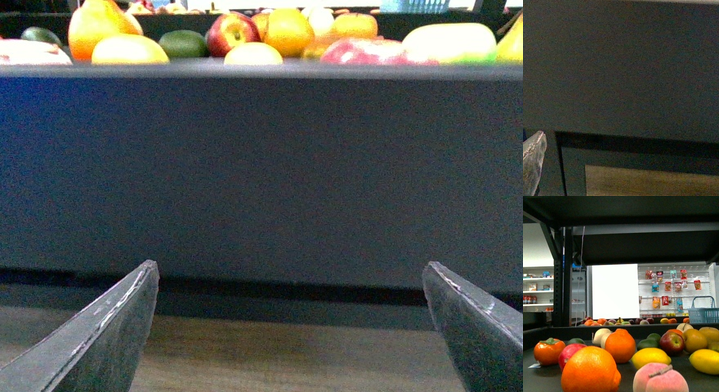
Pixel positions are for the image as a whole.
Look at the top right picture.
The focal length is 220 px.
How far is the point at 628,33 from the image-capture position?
0.136 meters

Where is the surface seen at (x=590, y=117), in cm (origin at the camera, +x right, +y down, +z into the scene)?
(-2.4, 1.5, 17.4)

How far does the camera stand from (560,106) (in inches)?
6.66

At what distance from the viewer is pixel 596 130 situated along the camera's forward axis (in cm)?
18.0

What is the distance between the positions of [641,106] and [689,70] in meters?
0.042

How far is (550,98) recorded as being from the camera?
0.542ft

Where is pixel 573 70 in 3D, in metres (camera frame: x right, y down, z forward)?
(-0.033, -0.019, 0.152)

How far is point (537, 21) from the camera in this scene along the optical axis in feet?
0.435

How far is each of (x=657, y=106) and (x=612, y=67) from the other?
4.4cm

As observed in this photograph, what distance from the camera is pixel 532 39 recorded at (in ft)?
0.457

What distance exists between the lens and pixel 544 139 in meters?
0.100

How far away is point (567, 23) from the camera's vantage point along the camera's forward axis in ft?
0.438

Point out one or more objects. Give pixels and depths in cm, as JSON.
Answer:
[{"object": "shelf", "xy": [614, 69], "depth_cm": 15.0}]

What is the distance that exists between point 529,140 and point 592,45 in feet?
0.246

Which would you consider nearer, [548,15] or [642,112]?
[548,15]
